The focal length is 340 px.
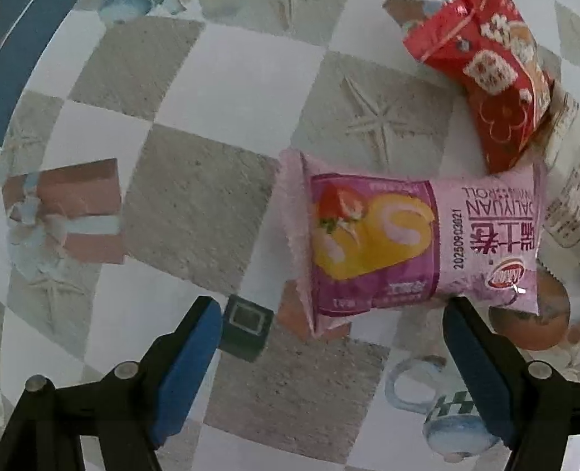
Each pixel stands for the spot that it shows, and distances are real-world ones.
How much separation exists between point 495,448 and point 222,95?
21.7cm

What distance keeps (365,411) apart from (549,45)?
227mm

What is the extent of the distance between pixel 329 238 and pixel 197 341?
4.7cm

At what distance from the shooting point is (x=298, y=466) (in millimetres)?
129

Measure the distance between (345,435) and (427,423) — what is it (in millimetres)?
37

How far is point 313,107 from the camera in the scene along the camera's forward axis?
142 millimetres

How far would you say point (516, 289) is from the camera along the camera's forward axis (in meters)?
0.10

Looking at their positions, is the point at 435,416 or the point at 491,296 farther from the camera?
the point at 435,416

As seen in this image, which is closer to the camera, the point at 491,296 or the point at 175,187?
the point at 491,296

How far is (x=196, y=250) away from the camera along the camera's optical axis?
139 mm

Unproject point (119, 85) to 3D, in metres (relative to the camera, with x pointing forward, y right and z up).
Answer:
(0.149, -0.091, 0.075)

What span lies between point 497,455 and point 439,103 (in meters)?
0.18

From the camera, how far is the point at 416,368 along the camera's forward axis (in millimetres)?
130

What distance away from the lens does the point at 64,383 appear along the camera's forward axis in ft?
0.45

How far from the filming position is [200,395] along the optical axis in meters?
0.13

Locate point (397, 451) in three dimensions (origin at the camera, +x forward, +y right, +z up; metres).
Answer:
(0.127, 0.045, -0.099)

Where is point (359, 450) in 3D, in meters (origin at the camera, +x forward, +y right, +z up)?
(0.128, 0.028, -0.096)

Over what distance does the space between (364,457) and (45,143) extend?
224 millimetres

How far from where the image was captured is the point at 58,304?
14.1 centimetres

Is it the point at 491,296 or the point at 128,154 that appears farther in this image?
the point at 128,154

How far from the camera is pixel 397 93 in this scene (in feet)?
0.46
